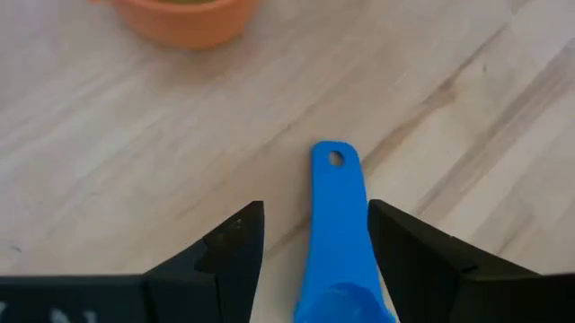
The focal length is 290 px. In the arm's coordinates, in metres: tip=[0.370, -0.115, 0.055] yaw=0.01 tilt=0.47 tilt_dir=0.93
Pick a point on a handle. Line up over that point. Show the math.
Handle: pixel (339, 235)
Where the gripper would land: (275, 199)
Offset right in the picture ≈ 0.033 m
Offset up in the picture ≈ -0.020 m
Picture right, in the arm's axes = (cos(yaw), sin(yaw)) = (cos(0.01), sin(0.01)) = (1.000, 0.010)
Picture up, in the arm's axes = (-sin(yaw), cos(yaw)) = (-0.010, 1.000)
Move = offset right * picture right + offset up * picture up = 0.033 * (1.000, 0.010) + (-0.020) * (-0.010, 1.000) = (0.033, -0.020) m
Goal = tip + move = (0.370, -0.115) + (0.033, -0.020) = (0.403, -0.135) m
Distance to move = sqrt(0.033^2 + (-0.020)^2) = 0.039 m
Lined up already (within 0.02 m)? 0.039 >= 0.02, so no
